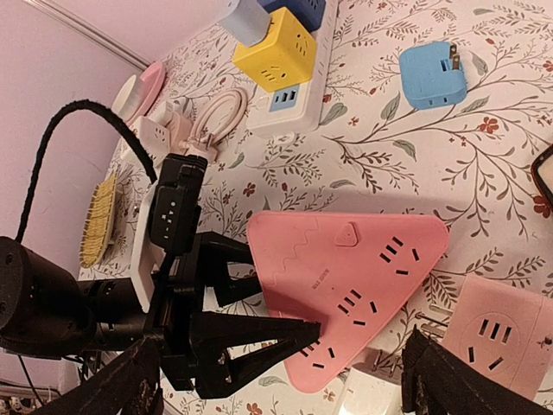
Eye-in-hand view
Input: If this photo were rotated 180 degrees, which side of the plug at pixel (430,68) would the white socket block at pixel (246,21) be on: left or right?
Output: right
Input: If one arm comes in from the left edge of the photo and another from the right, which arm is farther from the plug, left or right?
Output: left
